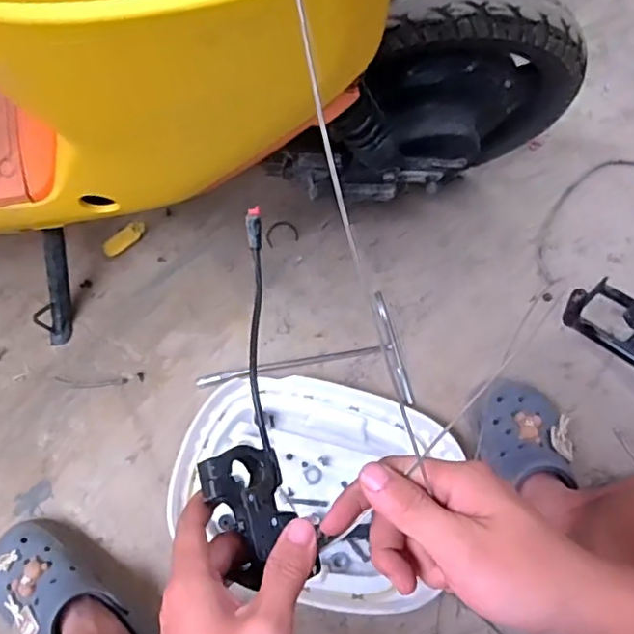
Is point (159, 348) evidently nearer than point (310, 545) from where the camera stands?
No

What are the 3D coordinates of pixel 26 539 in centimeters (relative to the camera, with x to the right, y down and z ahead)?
(-34.3, 26.3, 68.9)

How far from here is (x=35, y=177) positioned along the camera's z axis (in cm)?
70.6

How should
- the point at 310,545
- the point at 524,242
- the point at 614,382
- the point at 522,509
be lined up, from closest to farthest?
1. the point at 522,509
2. the point at 310,545
3. the point at 614,382
4. the point at 524,242

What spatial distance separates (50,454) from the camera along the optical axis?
0.79 m

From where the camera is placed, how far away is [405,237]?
3.071 ft

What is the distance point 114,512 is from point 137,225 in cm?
43.4

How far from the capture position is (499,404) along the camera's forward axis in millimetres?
756

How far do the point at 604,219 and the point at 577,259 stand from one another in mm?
86

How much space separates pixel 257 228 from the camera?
329 mm

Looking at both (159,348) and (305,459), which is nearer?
(305,459)

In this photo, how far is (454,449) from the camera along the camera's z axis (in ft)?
2.43

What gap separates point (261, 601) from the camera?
0.912 ft

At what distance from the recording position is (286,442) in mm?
786

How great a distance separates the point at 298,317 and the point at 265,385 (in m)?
0.12

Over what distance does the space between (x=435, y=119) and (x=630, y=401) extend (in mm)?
458

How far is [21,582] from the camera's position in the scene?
65.6 centimetres

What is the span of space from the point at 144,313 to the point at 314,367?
0.862 feet

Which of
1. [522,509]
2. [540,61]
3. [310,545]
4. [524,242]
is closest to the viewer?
[522,509]

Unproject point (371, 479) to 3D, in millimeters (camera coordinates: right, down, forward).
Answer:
(27, 80, 289)

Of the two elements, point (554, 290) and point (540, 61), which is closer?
point (540, 61)

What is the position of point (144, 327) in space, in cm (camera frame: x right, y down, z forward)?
(-24.9, 1.7, 87.7)

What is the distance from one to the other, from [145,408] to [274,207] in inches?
14.58
